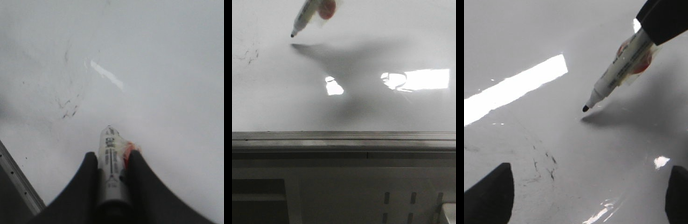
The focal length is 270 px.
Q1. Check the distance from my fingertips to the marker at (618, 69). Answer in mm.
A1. 115 millimeters

